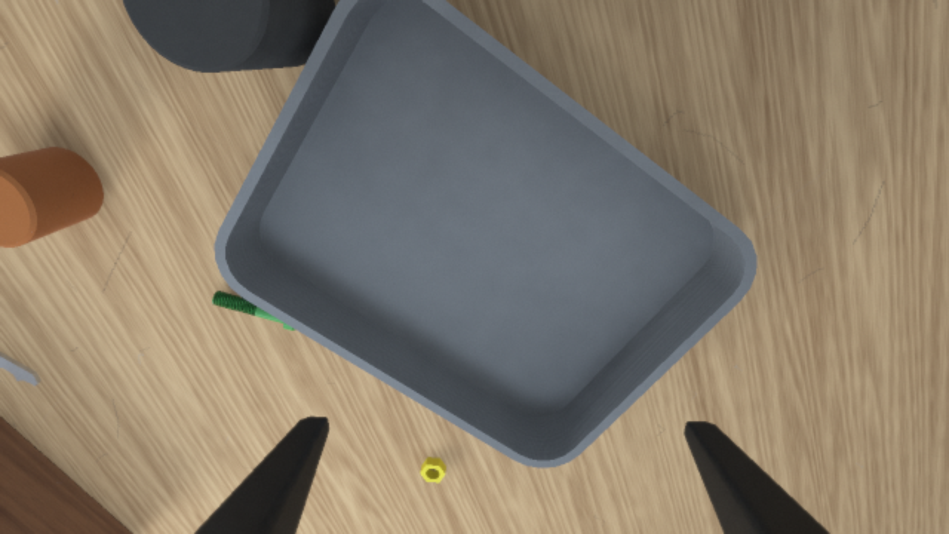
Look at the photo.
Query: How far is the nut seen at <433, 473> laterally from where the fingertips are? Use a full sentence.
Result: The off-center distance of the nut seen at <433, 473> from the gripper centerline is 26 millimeters to the left.
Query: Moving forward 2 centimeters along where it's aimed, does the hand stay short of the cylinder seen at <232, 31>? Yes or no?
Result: Yes
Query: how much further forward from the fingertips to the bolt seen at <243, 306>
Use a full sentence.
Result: Along the gripper's pointing direction, the bolt seen at <243, 306> lies ahead of the fingertips by 84 millimeters.
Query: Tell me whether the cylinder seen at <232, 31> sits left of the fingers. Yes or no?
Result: Yes
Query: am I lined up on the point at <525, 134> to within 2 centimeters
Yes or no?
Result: No
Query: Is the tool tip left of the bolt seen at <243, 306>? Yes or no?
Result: No
